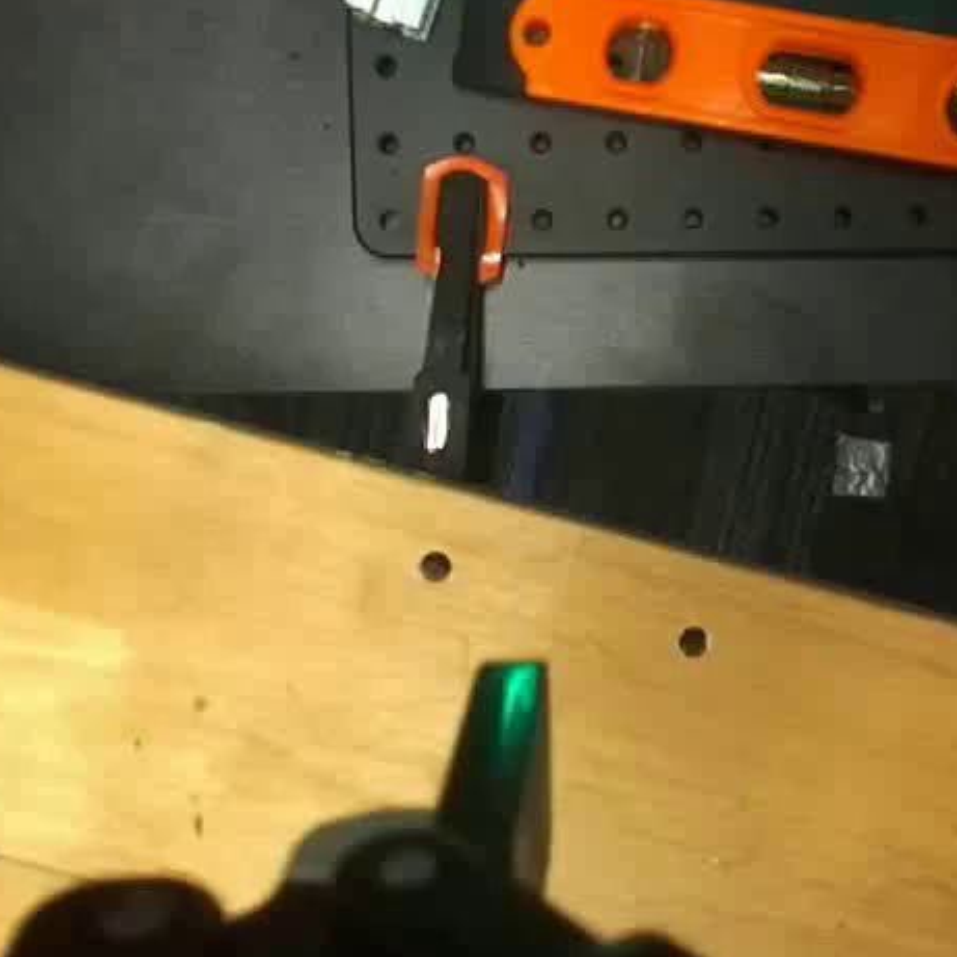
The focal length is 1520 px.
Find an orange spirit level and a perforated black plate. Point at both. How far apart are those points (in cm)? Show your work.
Orange spirit level: pixel (808, 77), depth ≈ 50.0 cm
Perforated black plate: pixel (586, 189), depth ≈ 52.0 cm
Difference across the image ≈ 8.1 cm
Depth difference = 52.0 − 50.0 = 2.0 cm
Total distance = √(difference across the image² + depth difference²) = √(8.1² + 2.0²) = 8.3 cm
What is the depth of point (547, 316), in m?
0.532
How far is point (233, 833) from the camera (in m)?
0.463
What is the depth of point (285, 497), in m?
0.455
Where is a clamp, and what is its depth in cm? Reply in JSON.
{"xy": [455, 302], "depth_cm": 50.1}
